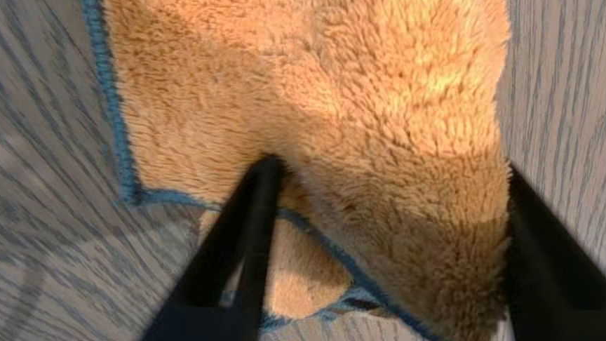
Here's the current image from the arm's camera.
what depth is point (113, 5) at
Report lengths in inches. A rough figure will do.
4 inches from the camera.
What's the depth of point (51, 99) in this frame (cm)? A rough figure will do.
The camera is 14 centimetres from point (51, 99).
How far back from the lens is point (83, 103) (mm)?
It's 140 millimetres away.
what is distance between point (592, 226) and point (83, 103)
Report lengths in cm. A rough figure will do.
Roughly 23 centimetres.
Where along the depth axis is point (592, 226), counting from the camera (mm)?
Around 213 millimetres.
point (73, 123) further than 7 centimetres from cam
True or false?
true
